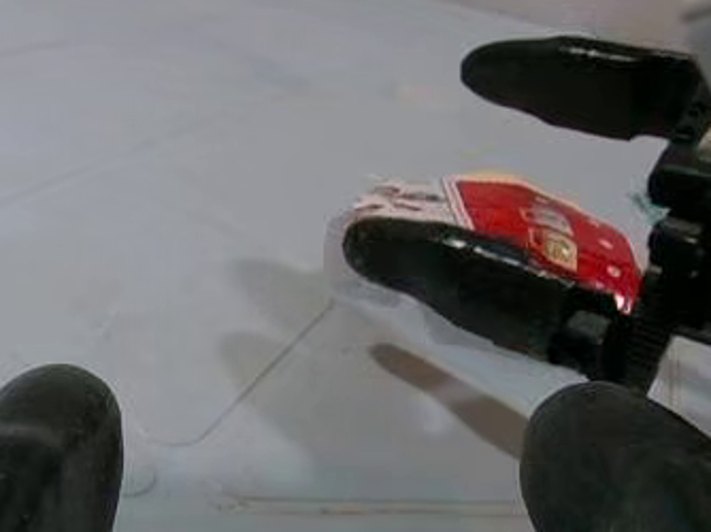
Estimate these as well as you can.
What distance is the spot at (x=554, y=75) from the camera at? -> 266 mm
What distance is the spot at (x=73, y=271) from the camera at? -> 249 mm
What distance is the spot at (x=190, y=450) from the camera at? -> 196 mm
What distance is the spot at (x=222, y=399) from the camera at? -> 217 mm
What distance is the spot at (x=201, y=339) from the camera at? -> 239 mm
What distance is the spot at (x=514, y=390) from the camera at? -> 264 mm
